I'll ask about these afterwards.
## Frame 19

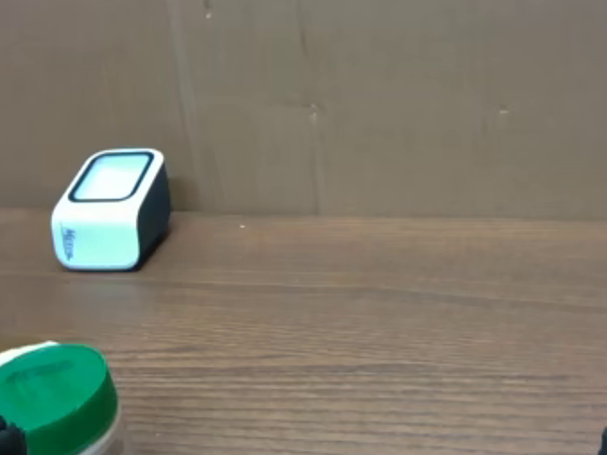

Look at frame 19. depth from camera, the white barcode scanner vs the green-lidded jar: farther
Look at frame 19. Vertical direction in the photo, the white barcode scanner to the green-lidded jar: down.
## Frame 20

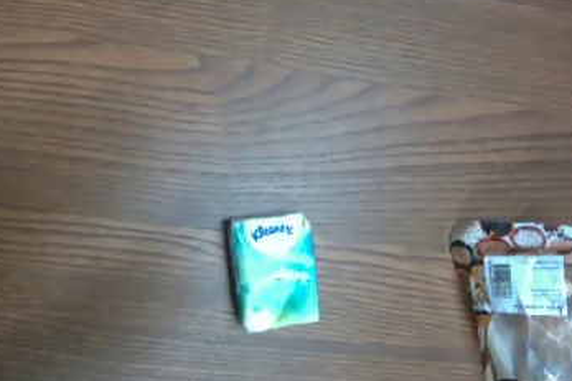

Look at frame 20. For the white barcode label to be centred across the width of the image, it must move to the left.
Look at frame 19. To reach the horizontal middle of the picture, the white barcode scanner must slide right.
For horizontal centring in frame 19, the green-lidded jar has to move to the right.
